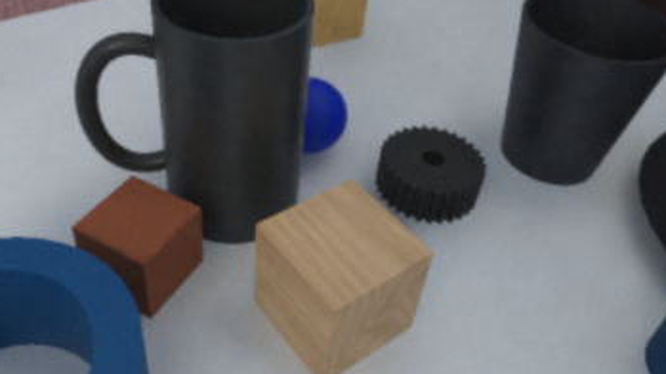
> Give me the depth of the cube near (338, 277). A rough figure will do. Answer in a sentence.
The estimated depth of the cube near (338, 277) from the camera is 24 centimeters.
> Which object, the mug near (218, 92) or the gear near (428, 184), has more distance to the camera? Answer in a sentence.
Between the mug near (218, 92) and the gear near (428, 184), the more distant from the lens is the gear.
> How far away does the ball near (323, 117) sit from the point where this was shot? A rough figure will do. Answer in a sentence.
The ball near (323, 117) appears at a camera distance of 34 centimeters.
> Of the two, pixel (165, 203) and pixel (313, 60), which one is farther back? Answer in a sentence.
From the camera's viewpoint, the farther of pixel (165, 203) and pixel (313, 60) is pixel (313, 60).
> Would you say pixel (462, 290) lies more than 47 centimeters from where the camera is? (yes/no)
No.
> Is pixel (546, 105) nearer to the camera than pixel (157, 353), or the other way round? Answer in a sentence.
The nearer to the camera, of pixel (157, 353) and pixel (546, 105), is pixel (157, 353).
> depth from camera for pixel (170, 235)
A rough figure will do. Tell me briefly.
The distance between the lens and pixel (170, 235) is 26 centimeters.
> depth of pixel (222, 88)
A rough figure will do. Tell me briefly.
Pixel (222, 88) lies at roughly 25 centimeters from the camera.
